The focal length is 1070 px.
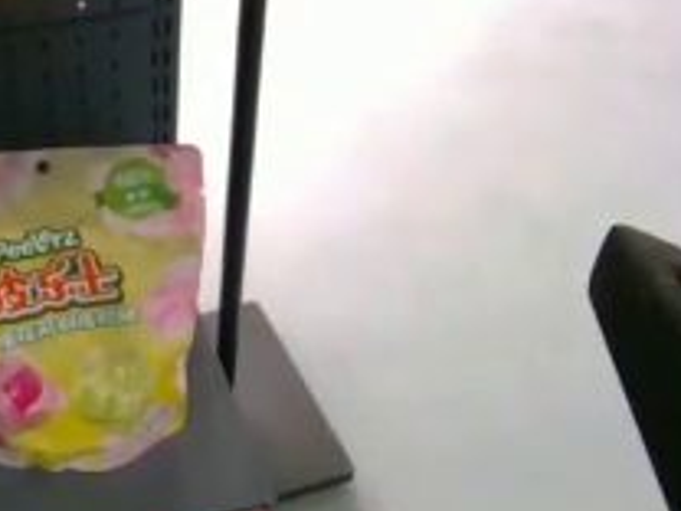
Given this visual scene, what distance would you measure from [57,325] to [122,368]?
0.051 metres

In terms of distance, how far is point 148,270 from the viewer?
1.964 feet

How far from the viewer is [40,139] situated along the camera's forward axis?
2.547 feet

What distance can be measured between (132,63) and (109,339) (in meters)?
0.242

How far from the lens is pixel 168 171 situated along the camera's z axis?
57.8 cm

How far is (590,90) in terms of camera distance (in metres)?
1.997

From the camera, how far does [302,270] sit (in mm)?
1591

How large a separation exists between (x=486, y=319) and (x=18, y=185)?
1.087 metres

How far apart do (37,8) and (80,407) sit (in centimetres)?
27.5

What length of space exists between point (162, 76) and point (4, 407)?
286 mm

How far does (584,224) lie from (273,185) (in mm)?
467

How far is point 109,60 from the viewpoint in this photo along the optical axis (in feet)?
2.498

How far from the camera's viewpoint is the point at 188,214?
1.933 feet

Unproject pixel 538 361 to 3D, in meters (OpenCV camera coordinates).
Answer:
(0.257, 0.146, 1.540)

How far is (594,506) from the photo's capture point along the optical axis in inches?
54.56

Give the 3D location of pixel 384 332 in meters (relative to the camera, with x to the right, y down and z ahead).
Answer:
(0.057, 0.108, 1.533)

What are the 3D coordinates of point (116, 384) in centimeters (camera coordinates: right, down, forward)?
(-13.3, 7.8, 63.7)

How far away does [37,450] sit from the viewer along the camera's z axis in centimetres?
64.4
